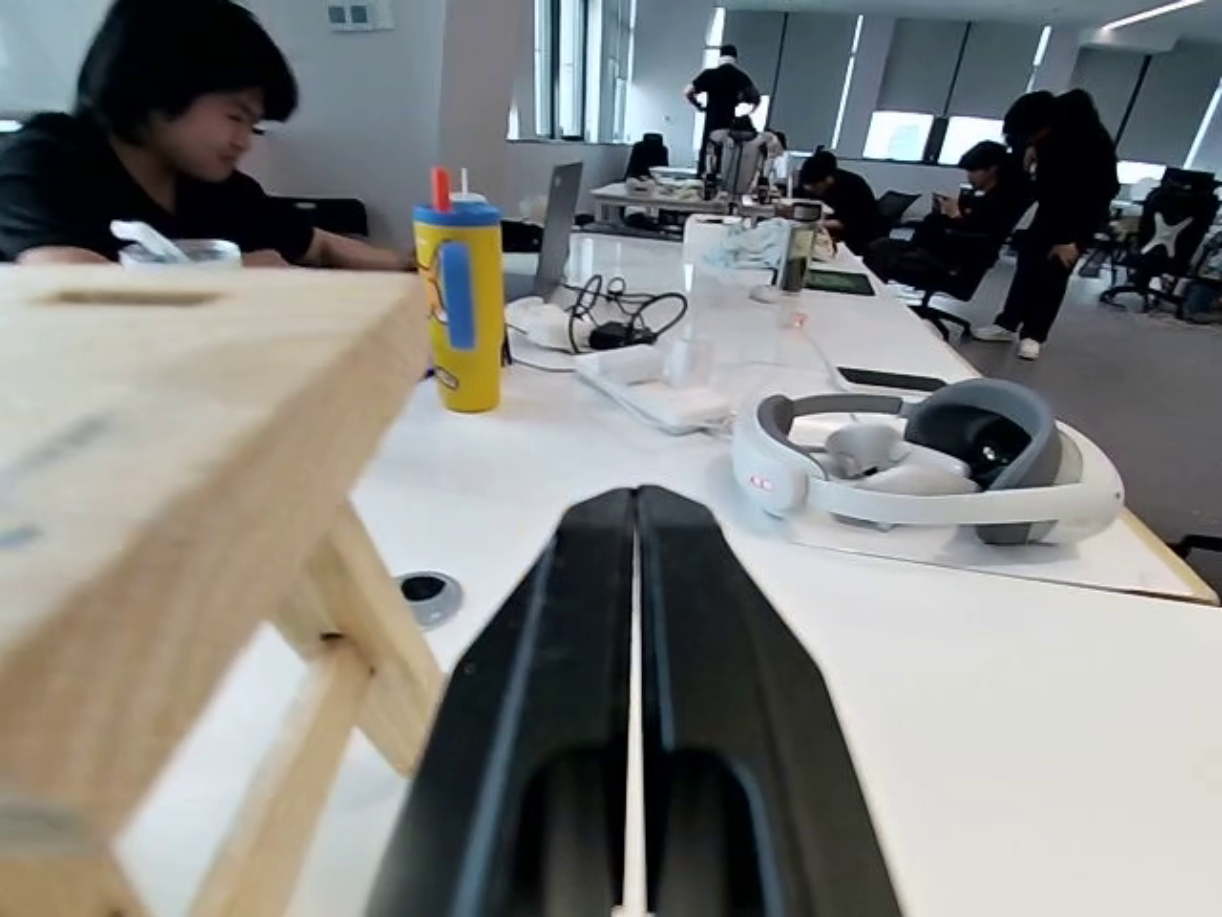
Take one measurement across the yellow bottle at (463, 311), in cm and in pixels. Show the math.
Physical span ≈ 20.5 cm
Edge pixels: (455, 205), (472, 411)
Span in the image = sqrt((472 - 455)^2 + (411 - 205)^2) = 207 px
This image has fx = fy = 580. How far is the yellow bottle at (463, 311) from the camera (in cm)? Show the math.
Distance from the camera = focal length * physical span / span in the image = 580 * 20.5 / 207 = 57.4 cm
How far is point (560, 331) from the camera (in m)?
0.845
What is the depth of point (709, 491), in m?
0.529
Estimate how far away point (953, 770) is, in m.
0.297
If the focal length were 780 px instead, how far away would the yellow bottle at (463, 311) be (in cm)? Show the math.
Distance from the camera = focal length * physical span / span in the image = 780 * 20.5 / 207 = 77.2 cm
